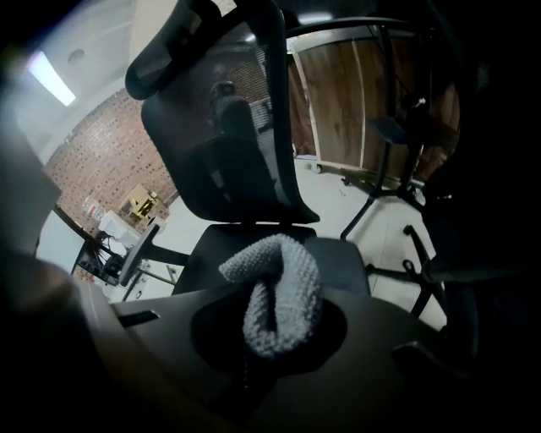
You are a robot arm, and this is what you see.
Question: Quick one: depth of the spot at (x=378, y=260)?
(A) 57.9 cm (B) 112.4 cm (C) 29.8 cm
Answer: A

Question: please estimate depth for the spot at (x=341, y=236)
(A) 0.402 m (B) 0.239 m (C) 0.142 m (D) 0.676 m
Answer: D

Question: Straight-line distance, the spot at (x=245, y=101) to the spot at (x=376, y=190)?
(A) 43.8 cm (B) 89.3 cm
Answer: B

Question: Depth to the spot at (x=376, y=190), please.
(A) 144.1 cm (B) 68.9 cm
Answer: B

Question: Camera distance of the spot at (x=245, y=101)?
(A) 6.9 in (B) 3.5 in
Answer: A

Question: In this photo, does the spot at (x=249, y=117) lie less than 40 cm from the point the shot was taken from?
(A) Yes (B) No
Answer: A

